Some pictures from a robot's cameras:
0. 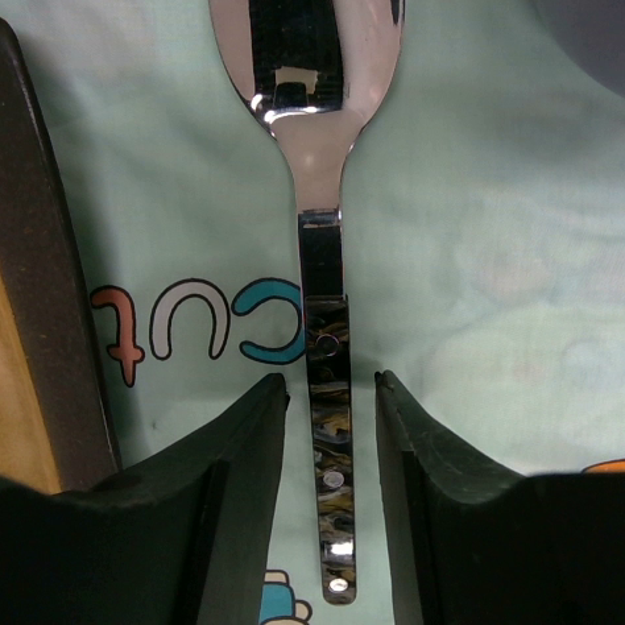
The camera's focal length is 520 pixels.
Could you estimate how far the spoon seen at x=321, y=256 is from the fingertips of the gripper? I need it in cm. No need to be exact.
4 centimetres.
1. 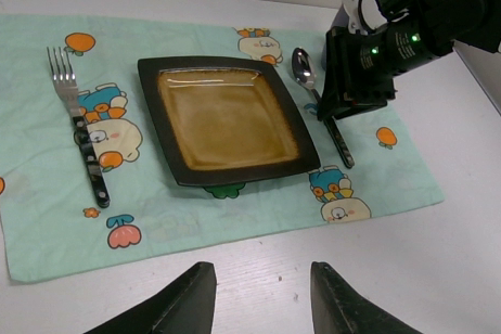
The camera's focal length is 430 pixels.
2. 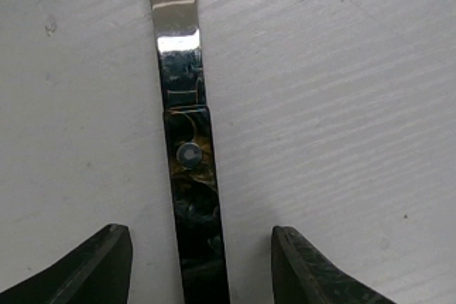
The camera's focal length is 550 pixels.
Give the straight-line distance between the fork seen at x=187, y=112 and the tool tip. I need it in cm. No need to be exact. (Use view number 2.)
3 centimetres.
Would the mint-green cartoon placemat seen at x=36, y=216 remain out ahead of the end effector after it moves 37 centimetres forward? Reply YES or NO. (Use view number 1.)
NO.
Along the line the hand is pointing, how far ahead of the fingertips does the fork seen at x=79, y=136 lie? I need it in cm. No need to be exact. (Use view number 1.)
28 centimetres.
